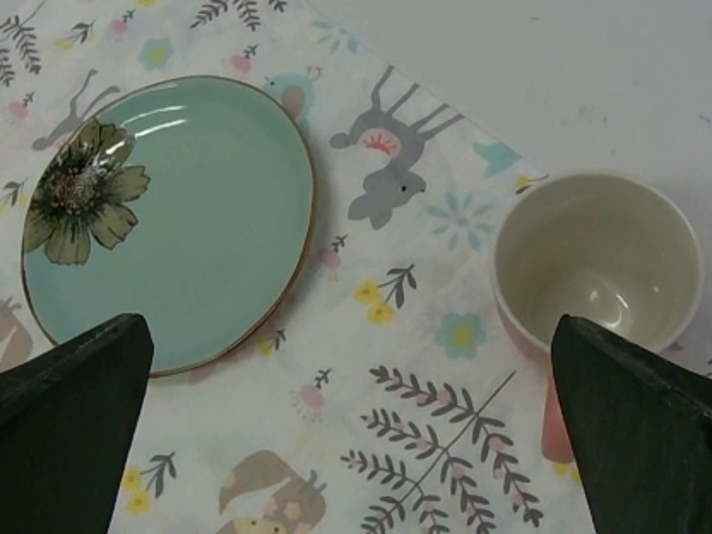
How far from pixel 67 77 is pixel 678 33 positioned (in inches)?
16.45

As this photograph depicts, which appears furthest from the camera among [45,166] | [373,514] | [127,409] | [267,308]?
[45,166]

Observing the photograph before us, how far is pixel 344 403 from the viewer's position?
0.37 metres

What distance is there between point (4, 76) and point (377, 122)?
30.3 cm

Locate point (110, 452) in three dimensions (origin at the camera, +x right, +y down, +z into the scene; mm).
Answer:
(-46, 35, 128)

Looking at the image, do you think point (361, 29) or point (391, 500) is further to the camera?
point (361, 29)

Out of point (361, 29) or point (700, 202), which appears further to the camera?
point (361, 29)

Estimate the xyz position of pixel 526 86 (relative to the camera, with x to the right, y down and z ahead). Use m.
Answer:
(0.104, -0.110, 0.406)

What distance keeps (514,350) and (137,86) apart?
1.033 feet

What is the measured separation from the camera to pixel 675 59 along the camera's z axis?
0.39m

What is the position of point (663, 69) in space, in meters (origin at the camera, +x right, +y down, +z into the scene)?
(0.180, -0.116, 0.390)

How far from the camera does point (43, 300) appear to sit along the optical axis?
41.5 centimetres

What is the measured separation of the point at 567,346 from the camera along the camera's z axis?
0.14 meters

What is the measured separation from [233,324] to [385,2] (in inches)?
9.39

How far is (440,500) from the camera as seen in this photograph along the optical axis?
345 mm

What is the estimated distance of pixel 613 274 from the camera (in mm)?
354

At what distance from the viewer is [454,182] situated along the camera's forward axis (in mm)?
397

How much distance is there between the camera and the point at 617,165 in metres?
0.38

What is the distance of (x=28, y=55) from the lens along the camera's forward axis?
50.7 centimetres

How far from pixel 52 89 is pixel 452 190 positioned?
31.1 cm

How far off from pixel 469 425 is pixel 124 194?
26.2 centimetres

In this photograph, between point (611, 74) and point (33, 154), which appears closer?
point (611, 74)

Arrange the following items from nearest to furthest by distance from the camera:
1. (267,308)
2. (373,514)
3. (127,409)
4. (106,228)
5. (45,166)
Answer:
(127,409)
(373,514)
(267,308)
(106,228)
(45,166)
